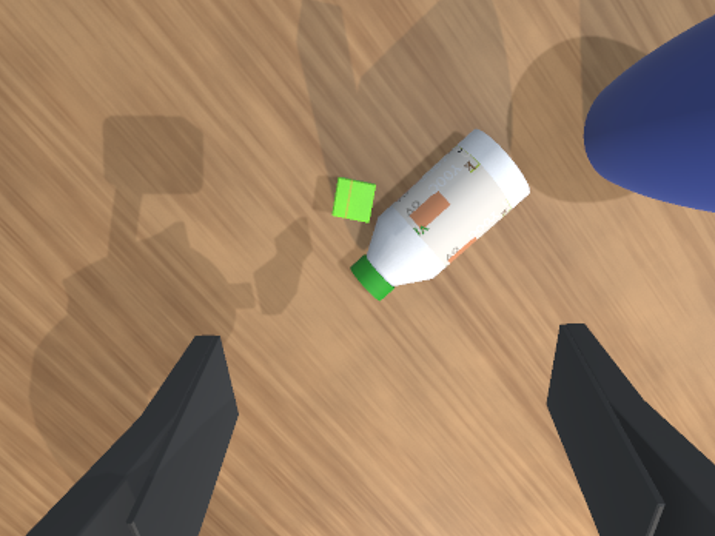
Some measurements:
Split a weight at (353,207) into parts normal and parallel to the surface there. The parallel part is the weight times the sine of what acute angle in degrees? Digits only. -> 0
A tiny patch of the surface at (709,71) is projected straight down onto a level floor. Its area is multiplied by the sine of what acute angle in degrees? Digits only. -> 0
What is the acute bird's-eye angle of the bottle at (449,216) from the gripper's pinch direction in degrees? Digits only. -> 40
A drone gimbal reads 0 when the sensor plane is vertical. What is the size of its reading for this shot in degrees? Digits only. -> 80
